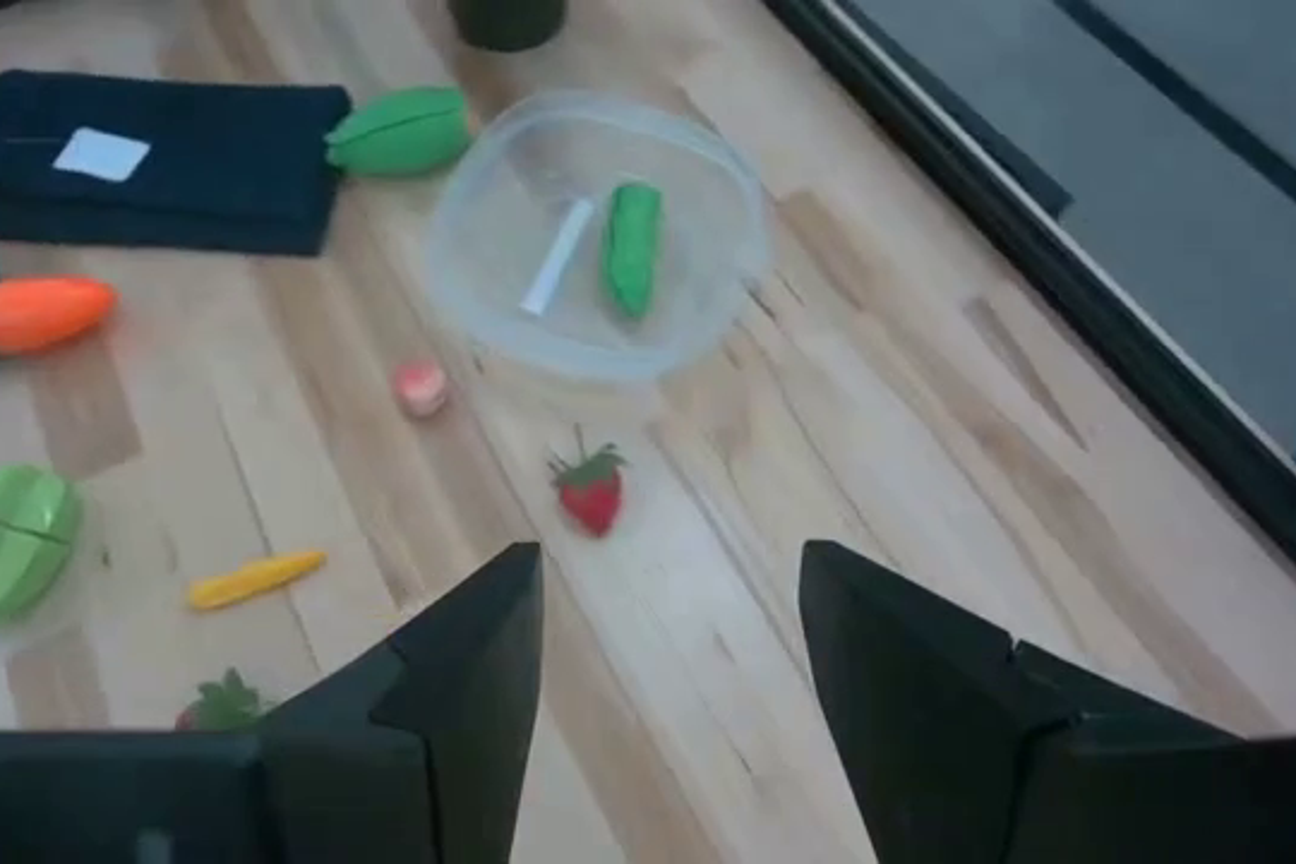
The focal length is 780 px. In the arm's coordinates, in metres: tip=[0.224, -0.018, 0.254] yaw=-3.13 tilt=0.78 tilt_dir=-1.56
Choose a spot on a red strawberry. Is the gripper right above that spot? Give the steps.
Red strawberry: at (589, 481)
Where the gripper would land: (623, 718)
Offset right in the image ≈ -0.017 m
Offset up in the image ≈ 0.107 m
Image right, in the arm's axes = (cos(yaw), sin(yaw)) = (cos(-3.13), sin(-3.13)) = (-1.000, -0.012)
Image up, in the arm's axes = (-sin(yaw), cos(yaw)) = (0.012, -1.000)
Move = offset right × image right + offset up × image up = -0.017 × (-1.000, -0.012) + 0.107 × (0.012, -1.000) = (0.018, -0.107) m
New position = tip + move = (0.224, -0.018) + (0.018, -0.107) = (0.242, -0.125) m
Distance to move = √(0.018² + (-0.107)²) = 0.109 m
Lined up (within 0.02 m)? 0.109 ≥ 0.02, so no
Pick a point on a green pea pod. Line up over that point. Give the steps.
Green pea pod: at (632, 241)
Where the gripper would land: (623, 718)
Offset right in the image ≈ 0.007 m
Offset up in the image ≈ 0.248 m
Image right, in the arm's axes = (cos(yaw), sin(yaw)) = (cos(-3.13), sin(-3.13)) = (-1.000, -0.012)
Image up, in the arm's axes = (-sin(yaw), cos(yaw)) = (0.012, -1.000)
Move = offset right × image right + offset up × image up = 0.007 × (-1.000, -0.012) + 0.248 × (0.012, -1.000) = (-0.004, -0.248) m
New position = tip + move = (0.224, -0.018) + (-0.004, -0.248) = (0.220, -0.266) m
Distance to move = √((-0.004)² + (-0.248)²) = 0.248 m
Lined up to begin with (within 0.02 m)? 0.248 ≥ 0.02, so no
